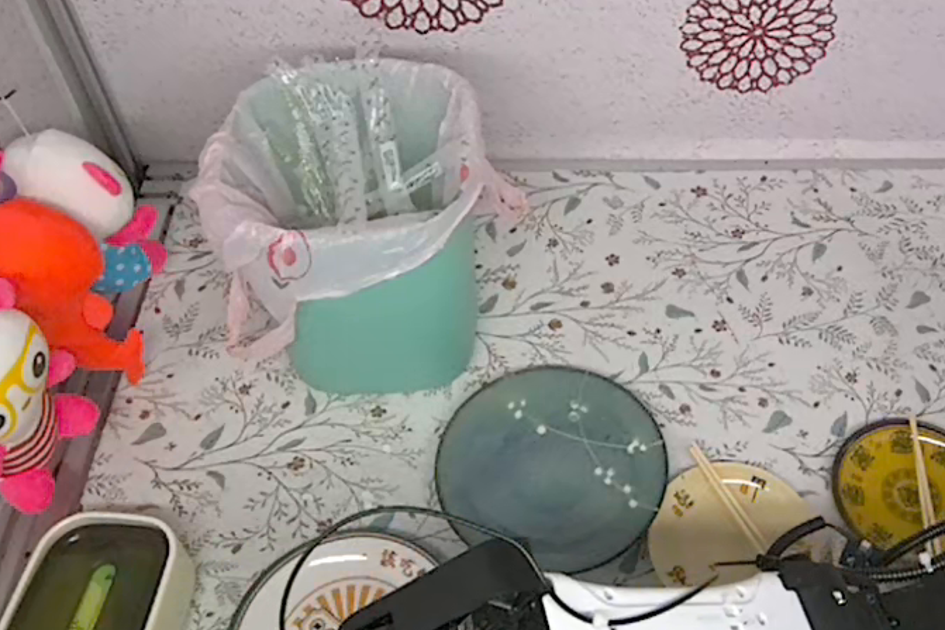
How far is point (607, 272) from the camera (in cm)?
114.9
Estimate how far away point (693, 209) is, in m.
1.21
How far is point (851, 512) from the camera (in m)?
0.96
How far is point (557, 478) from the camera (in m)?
0.99
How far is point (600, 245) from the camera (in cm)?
117.3
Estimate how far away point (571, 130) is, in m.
1.25
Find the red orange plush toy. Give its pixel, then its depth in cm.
(16, 247), 91.3 cm
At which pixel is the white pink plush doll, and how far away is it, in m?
(66, 168), 0.954 m
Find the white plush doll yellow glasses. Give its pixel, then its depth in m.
(10, 417), 0.836 m
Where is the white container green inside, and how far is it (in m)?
(80, 584), 0.866 m
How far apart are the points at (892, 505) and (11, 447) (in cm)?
76.9
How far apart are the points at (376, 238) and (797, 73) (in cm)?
58.5
